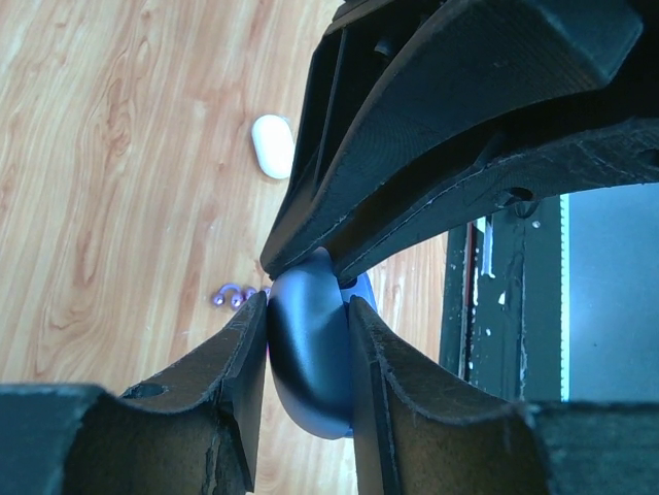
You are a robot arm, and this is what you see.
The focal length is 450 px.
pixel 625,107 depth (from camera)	7 centimetres
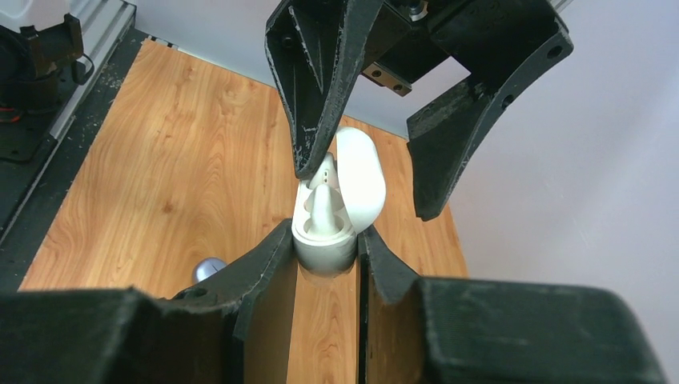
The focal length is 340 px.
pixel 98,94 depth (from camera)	53 centimetres
